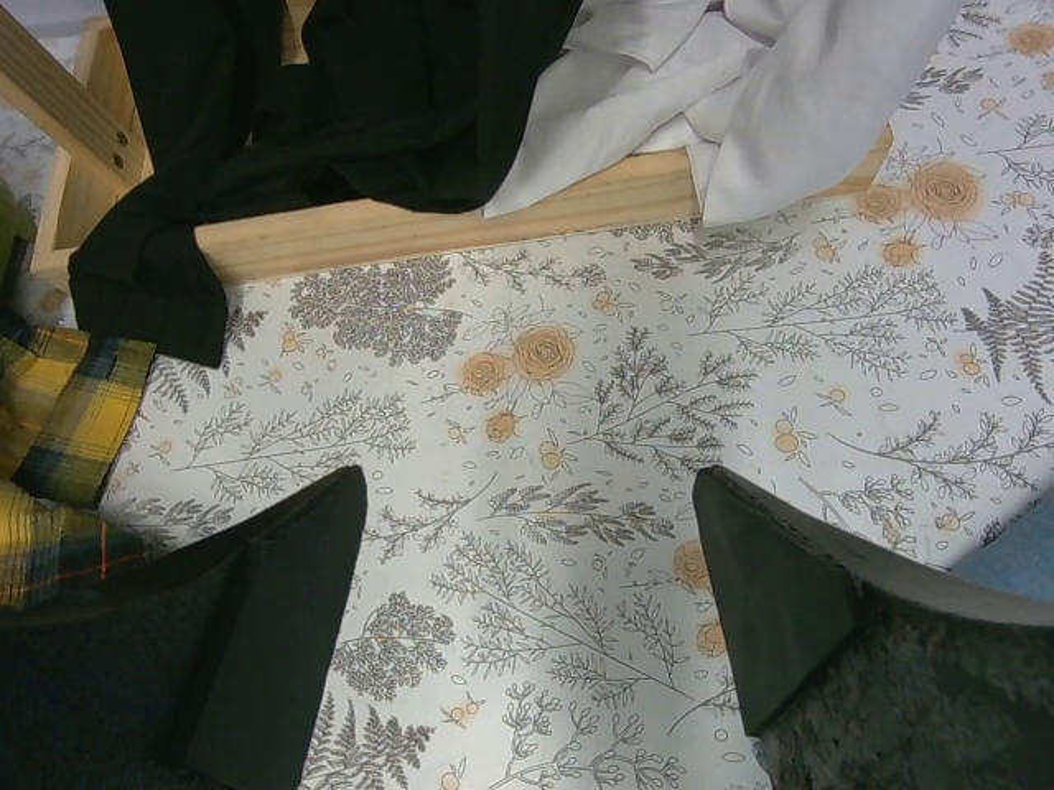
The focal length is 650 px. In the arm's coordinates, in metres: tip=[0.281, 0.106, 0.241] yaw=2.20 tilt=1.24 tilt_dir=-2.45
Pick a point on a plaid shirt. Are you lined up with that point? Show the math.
Plaid shirt: at (71, 385)
Spot straight below the gripper: (598, 578)
Gap right in the image ≈ -0.363 m
Gap up in the image ≈ 0.132 m
Image right, in the arm's axes = (cos(yaw), sin(yaw)) = (cos(2.20), sin(2.20)) = (-0.589, 0.808)
Image up, in the arm's axes = (-sin(yaw), cos(yaw)) = (-0.808, -0.589)
Move = gap right × image right + gap up × image up = -0.363 × (-0.589, 0.808) + 0.132 × (-0.808, -0.589) = (0.107, -0.371) m
New position = tip + move = (0.281, 0.106) + (0.107, -0.371) = (0.388, -0.265) m
Distance to move = √(0.107² + (-0.371)²) = 0.386 m
Lined up (within 0.02 m)? 0.386 ≥ 0.02, so no
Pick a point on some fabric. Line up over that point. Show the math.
Fabric: at (404, 114)
Spot straight below the gripper: (598, 578)
Gap right in the image ≈ -0.125 m
Gap up in the image ≈ 0.317 m
Image right, in the arm's axes = (cos(yaw), sin(yaw)) = (cos(2.20), sin(2.20)) = (-0.589, 0.808)
Image up, in the arm's axes = (-sin(yaw), cos(yaw)) = (-0.808, -0.589)
Move = gap right × image right + gap up × image up = -0.125 × (-0.589, 0.808) + 0.317 × (-0.808, -0.589) = (-0.183, -0.288) m
New position = tip + move = (0.281, 0.106) + (-0.183, -0.288) = (0.098, -0.182) m
Distance to move = √((-0.183)² + (-0.288)²) = 0.341 m
Already lined up (within 0.02 m)? 0.341 ≥ 0.02, so no
